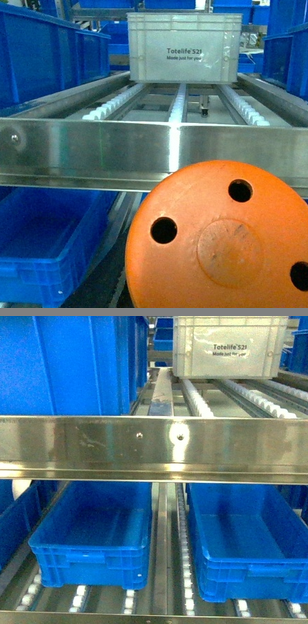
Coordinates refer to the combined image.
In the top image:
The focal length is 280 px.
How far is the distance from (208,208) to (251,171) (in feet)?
0.05

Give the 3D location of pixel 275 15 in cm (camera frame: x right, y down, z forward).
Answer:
(44.9, -51.2, 100.2)

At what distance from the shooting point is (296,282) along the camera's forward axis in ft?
0.21

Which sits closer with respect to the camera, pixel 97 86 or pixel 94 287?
pixel 94 287

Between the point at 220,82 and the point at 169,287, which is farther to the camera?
the point at 220,82

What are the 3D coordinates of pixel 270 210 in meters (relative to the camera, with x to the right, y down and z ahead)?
(0.028, 0.014, 0.064)

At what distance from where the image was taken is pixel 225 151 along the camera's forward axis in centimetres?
34.0

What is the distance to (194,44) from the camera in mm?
934

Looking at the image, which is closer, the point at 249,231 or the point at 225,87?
the point at 249,231

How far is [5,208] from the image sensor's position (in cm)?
93.8

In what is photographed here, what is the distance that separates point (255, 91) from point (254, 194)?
2.555ft

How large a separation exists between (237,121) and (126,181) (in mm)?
314

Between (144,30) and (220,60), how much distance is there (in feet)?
0.89

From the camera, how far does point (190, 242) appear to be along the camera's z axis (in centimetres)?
6.4

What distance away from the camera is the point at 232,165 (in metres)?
0.07

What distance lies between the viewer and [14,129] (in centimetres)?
36.3

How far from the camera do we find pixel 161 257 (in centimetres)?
6.4
